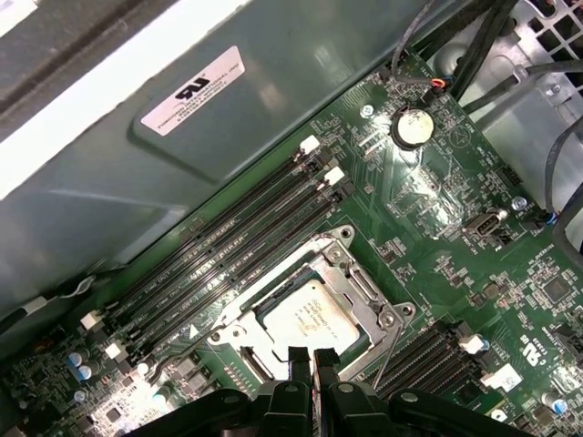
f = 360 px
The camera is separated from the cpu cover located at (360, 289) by 7.7 inches.
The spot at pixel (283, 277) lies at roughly 7.9 inches from the camera.
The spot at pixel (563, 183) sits 8.5 inches from the camera.
